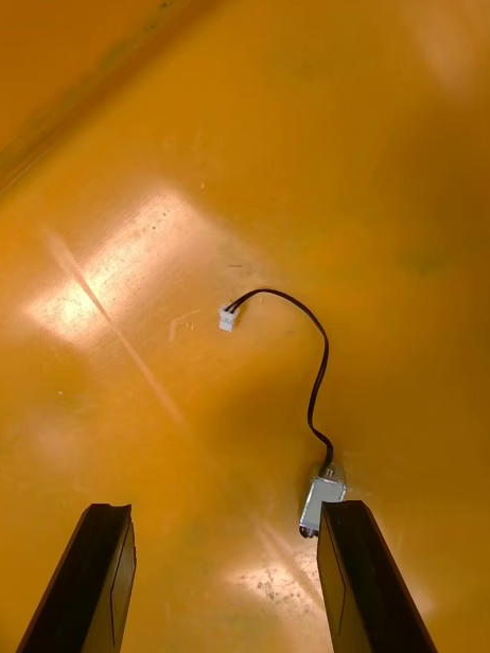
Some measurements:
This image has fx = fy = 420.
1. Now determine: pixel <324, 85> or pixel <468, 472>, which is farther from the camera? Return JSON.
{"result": "pixel <468, 472>"}
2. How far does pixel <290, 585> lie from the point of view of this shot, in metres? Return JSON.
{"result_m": 0.159}
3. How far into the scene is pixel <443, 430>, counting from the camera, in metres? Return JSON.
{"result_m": 0.141}
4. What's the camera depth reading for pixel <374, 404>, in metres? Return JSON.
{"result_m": 0.141}
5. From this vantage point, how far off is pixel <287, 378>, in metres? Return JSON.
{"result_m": 0.142}
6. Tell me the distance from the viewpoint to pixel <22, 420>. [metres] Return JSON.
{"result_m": 0.155}
